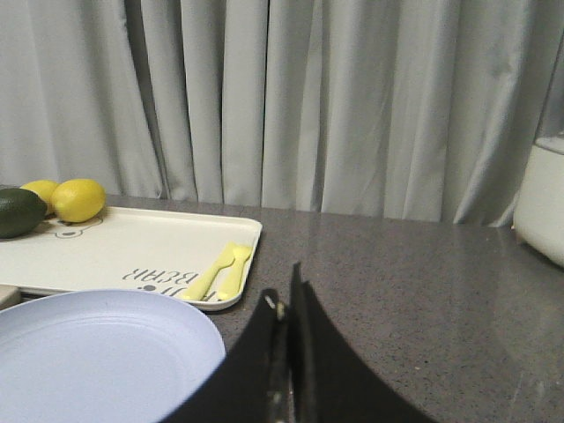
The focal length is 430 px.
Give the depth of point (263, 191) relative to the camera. 80.7 cm from the camera.
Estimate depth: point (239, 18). Somewhere near 71.0 cm.
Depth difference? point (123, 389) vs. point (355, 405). Looks like 28.1 cm.
